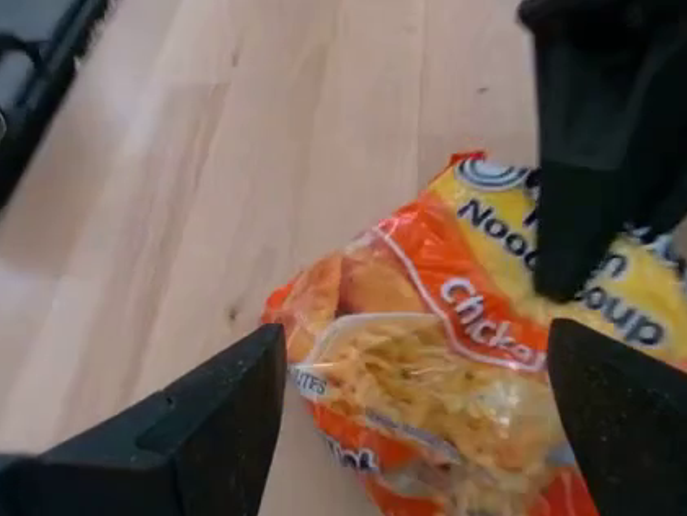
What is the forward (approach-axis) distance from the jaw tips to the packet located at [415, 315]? 1.0 in.
